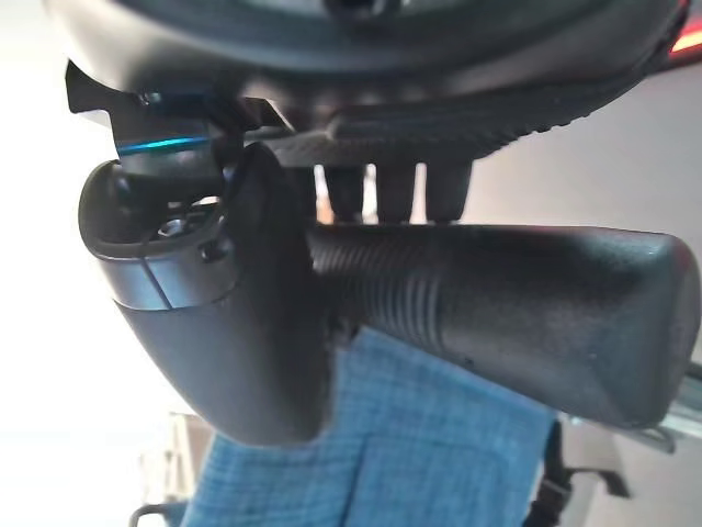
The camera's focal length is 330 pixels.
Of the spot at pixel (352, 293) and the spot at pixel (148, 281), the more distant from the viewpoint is the spot at pixel (352, 293).
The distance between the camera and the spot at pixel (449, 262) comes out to 7.9 cm.
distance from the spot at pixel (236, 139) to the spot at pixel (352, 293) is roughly 4.9 cm
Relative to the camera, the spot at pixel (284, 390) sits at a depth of 8.6 cm.
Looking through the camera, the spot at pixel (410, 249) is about 8.7 cm away.
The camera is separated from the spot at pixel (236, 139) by 6.3 cm.
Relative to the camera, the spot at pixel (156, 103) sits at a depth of 5.7 cm.
